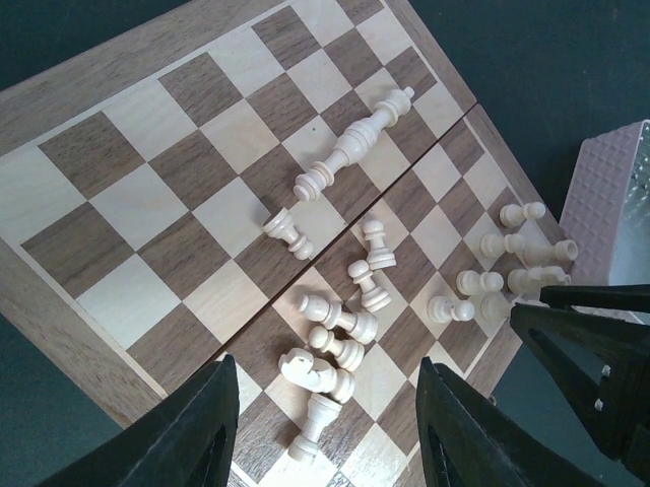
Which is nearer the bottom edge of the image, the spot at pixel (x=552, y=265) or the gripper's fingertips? The gripper's fingertips
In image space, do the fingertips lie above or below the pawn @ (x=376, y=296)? Below
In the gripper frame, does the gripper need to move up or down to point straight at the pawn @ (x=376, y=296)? Down
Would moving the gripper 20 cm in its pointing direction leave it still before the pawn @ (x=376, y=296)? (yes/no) No
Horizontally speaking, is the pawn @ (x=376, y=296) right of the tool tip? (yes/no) Yes
